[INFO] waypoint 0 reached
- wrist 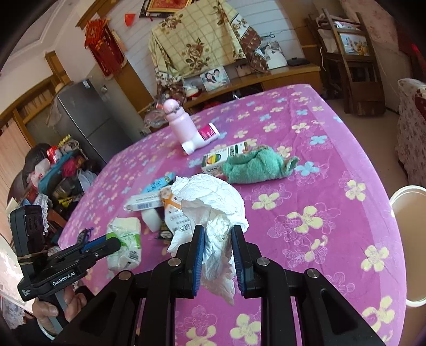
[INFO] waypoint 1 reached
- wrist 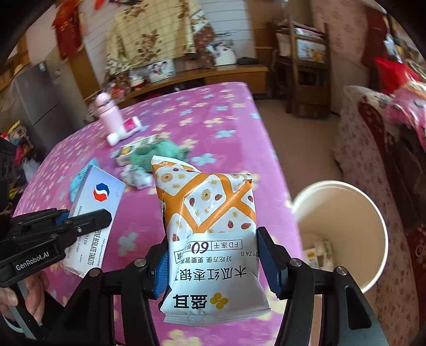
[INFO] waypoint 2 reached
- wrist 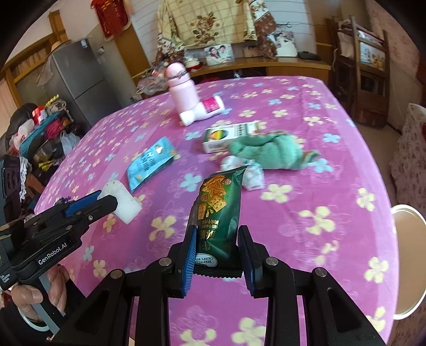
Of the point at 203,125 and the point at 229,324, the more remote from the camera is the point at 203,125.
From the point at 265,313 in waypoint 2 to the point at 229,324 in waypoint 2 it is 0.04 meters.
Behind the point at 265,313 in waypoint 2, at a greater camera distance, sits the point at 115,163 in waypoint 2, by 0.27 meters.
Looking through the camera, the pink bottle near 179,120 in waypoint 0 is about 0.43 meters away.
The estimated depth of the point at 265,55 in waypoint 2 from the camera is 1.00 meters.
